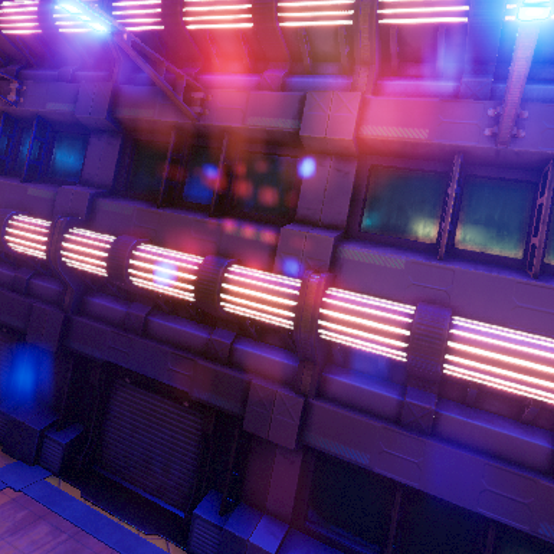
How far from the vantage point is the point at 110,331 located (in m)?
8.69

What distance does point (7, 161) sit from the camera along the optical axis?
10496mm

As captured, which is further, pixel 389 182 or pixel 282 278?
pixel 389 182

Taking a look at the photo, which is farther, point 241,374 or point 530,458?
point 241,374

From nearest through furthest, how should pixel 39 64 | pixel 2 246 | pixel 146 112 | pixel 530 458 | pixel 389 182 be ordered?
pixel 530 458, pixel 389 182, pixel 146 112, pixel 2 246, pixel 39 64

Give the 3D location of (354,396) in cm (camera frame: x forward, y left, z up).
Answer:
(734, -113, -173)

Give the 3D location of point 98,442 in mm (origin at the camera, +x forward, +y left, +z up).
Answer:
(9481, 3588, -3212)

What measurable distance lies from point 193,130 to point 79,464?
6.77m

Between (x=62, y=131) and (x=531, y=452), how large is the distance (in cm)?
1054

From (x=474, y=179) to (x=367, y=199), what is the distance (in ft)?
5.28

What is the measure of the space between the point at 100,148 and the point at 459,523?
909 cm

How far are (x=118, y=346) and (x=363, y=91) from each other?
6.20 meters

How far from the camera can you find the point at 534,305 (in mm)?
6211

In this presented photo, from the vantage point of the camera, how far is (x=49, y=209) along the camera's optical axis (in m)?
9.30

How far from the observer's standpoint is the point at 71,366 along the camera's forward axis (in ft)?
30.2

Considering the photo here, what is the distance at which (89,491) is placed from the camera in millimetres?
8927

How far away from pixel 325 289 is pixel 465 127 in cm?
301

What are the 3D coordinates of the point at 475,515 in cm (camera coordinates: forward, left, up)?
(704, -267, -318)

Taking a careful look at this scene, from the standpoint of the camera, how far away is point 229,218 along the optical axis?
26.9 ft

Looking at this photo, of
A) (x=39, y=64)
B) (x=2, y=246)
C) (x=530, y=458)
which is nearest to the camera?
(x=530, y=458)

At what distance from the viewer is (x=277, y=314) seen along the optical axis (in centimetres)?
694

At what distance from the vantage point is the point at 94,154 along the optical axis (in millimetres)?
9399

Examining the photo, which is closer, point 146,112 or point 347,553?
point 347,553
